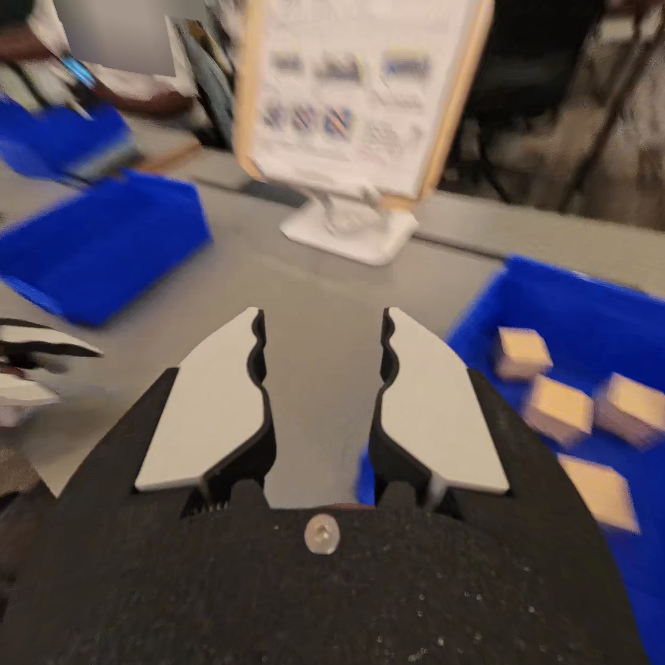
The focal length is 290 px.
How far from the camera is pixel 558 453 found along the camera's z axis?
11.30 inches

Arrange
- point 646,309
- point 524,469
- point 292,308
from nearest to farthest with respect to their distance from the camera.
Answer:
point 524,469, point 646,309, point 292,308

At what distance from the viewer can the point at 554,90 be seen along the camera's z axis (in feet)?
4.55

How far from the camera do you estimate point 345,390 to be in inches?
13.79

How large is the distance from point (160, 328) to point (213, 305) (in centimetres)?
8.3

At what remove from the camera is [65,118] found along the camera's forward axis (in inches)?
34.93

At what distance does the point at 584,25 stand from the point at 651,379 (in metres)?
1.73

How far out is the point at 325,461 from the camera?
11.83 inches

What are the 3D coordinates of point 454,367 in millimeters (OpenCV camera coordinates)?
(38, 11, 93)

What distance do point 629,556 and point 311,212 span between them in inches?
24.96

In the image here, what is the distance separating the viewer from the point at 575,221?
0.53m

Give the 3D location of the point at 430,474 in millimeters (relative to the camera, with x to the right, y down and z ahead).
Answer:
(21, 30, 63)

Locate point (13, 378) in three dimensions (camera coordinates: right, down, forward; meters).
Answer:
(-0.291, 0.042, 0.259)

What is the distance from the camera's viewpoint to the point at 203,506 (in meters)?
0.06

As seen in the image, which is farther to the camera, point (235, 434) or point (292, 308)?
point (292, 308)

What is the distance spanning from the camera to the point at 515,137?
2.51m

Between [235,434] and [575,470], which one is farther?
[575,470]

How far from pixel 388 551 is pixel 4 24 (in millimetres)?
4512

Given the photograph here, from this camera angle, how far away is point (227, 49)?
1.65m

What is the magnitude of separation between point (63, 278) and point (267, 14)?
45.4 centimetres

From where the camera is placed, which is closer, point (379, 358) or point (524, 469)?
point (524, 469)

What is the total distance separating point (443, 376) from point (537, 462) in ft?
0.10

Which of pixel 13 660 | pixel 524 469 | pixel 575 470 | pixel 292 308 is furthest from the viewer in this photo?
pixel 292 308
